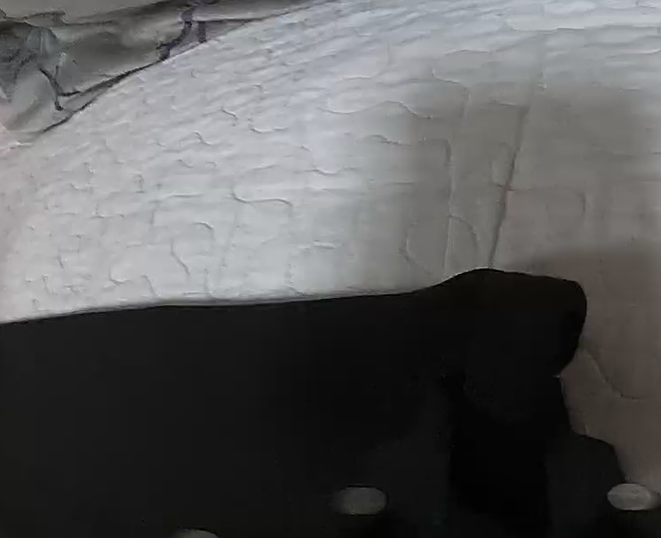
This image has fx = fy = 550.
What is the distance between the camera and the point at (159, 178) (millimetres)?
228 millimetres

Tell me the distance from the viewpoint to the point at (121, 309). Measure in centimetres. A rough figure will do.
21 centimetres

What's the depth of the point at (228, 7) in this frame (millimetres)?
254 millimetres

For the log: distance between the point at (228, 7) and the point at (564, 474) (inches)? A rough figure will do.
10 inches

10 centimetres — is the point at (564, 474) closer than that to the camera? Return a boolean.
true

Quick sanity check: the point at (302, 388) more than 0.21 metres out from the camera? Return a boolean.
false

